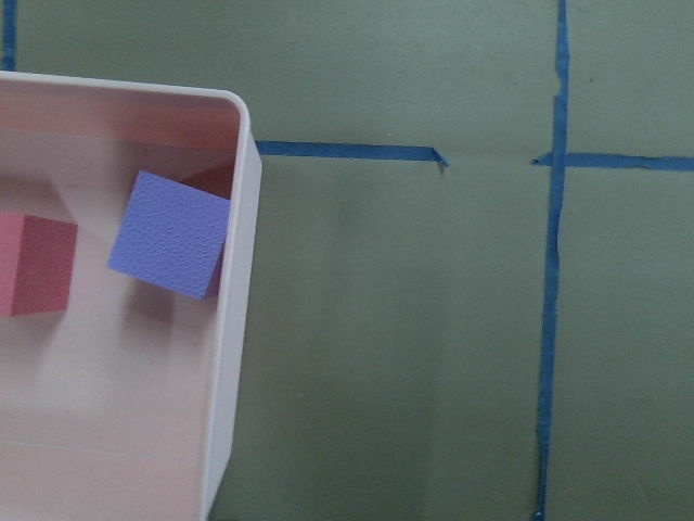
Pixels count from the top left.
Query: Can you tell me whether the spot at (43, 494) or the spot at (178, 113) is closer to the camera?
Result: The spot at (43, 494) and the spot at (178, 113) differ in depth, and the closer of them is the spot at (178, 113).
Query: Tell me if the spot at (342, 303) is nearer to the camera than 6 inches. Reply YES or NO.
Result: NO
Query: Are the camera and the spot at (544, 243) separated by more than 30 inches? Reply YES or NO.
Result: NO
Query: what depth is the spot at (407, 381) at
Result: The estimated depth of the spot at (407, 381) from the camera is 14.1 inches.
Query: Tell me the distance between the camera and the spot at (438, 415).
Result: From the viewpoint of this photo, the spot at (438, 415) is 14.1 inches away.
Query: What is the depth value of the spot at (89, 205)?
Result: The range from the camera to the spot at (89, 205) is 14.0 inches.
